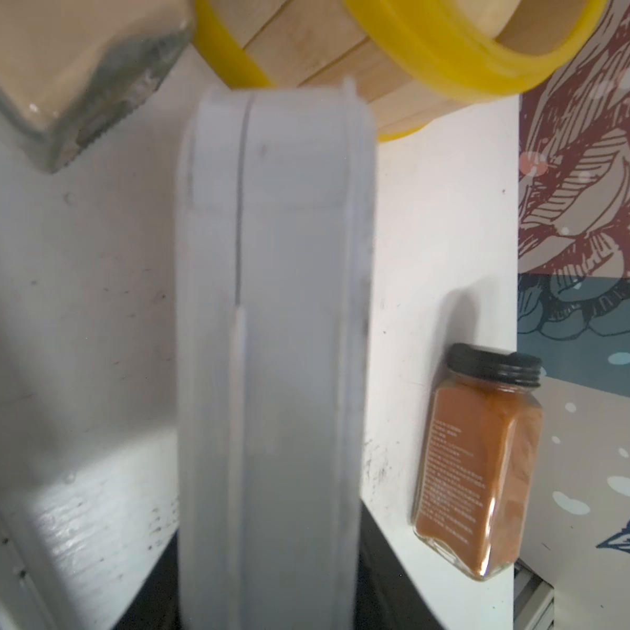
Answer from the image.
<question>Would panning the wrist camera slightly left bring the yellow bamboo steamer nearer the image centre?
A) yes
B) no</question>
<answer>B</answer>
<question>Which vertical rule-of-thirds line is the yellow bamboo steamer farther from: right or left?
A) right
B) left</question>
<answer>B</answer>
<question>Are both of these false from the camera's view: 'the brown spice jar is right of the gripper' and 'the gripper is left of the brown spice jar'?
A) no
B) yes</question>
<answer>A</answer>
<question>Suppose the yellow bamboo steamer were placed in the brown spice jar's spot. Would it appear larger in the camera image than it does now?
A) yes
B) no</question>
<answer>B</answer>
